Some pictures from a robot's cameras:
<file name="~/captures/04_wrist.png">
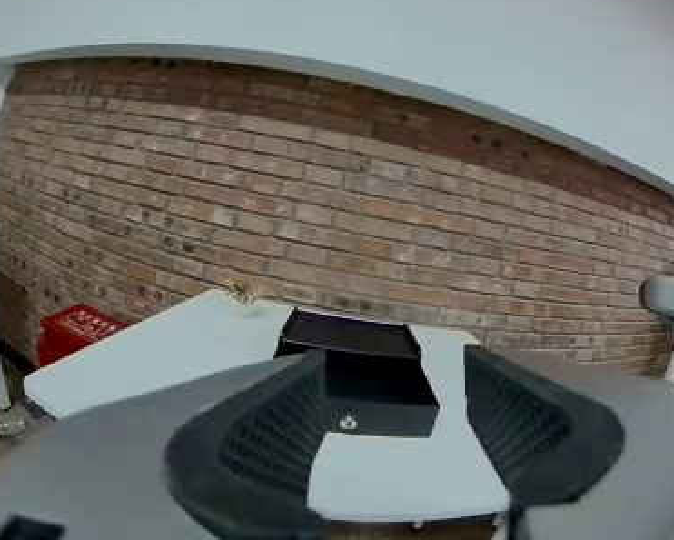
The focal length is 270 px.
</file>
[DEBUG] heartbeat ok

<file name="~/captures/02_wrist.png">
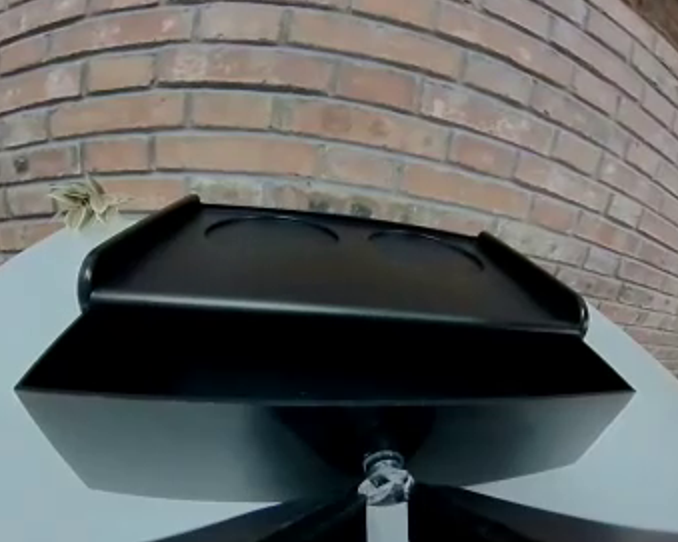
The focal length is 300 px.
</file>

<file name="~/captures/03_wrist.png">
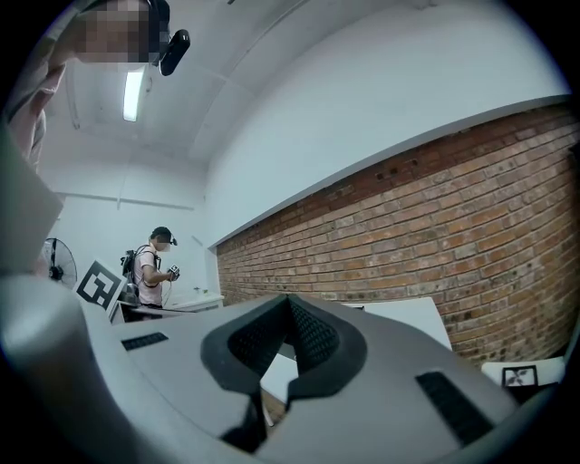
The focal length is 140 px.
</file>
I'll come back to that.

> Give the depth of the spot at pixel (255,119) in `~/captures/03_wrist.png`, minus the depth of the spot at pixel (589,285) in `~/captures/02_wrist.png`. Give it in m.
0.734 meters.
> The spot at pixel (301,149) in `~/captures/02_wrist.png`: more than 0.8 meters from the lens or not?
No.
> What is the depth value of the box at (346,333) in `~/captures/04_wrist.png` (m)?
About 0.534 meters.
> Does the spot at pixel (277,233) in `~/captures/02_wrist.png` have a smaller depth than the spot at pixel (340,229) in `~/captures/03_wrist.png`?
Yes.
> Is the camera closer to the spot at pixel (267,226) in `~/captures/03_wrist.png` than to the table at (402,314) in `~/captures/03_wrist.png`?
No.
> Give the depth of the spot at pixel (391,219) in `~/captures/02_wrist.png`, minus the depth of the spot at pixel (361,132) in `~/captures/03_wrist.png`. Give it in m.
-0.077 meters.
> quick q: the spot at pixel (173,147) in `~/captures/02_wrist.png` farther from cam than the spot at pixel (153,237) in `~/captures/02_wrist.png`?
Yes.
